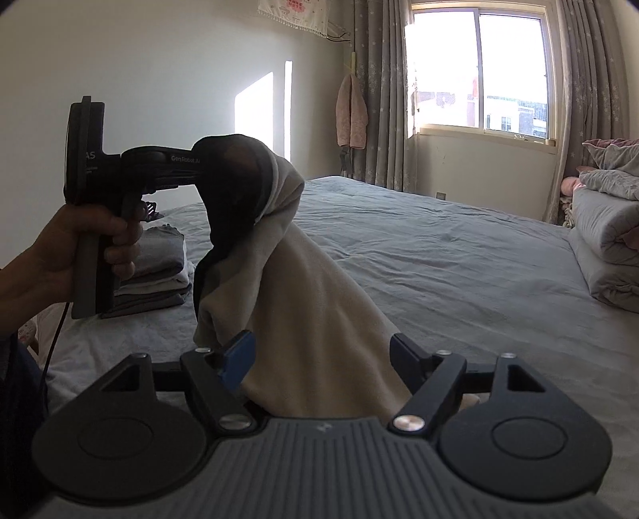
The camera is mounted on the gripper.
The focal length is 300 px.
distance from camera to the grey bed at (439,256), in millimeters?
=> The camera is 720 millimeters from the grey bed at (439,256).
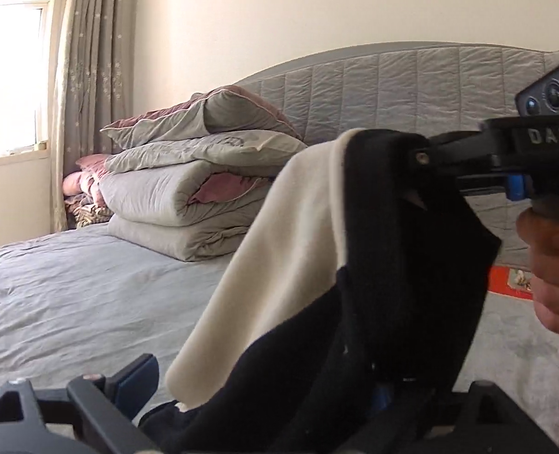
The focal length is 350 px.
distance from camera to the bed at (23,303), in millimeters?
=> The camera is 561 millimeters from the bed at (23,303).
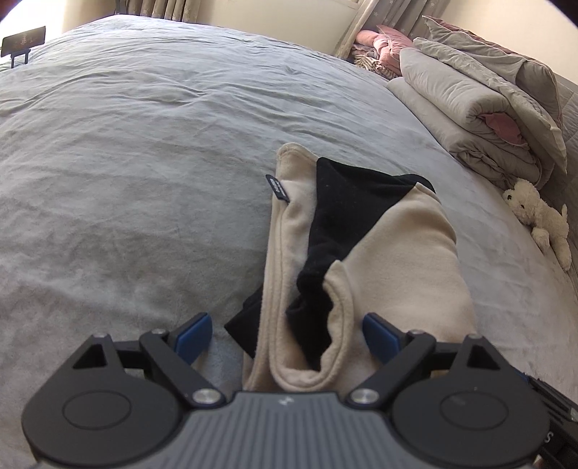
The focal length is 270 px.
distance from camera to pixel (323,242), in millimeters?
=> The camera is 170 millimeters from pixel (323,242).
